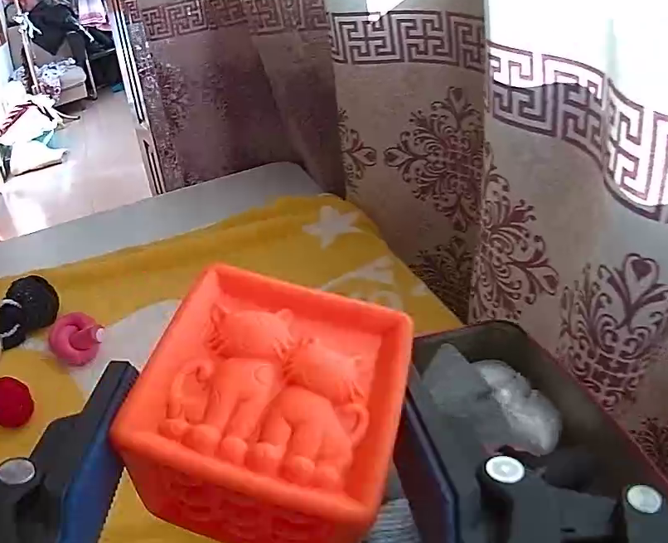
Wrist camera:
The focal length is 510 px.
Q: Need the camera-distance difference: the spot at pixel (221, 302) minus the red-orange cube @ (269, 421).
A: ~2.2 cm.
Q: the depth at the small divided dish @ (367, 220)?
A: I don't see the small divided dish anywhere in the frame.
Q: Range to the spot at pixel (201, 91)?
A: ~68.0 cm.
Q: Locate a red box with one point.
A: (584, 388)
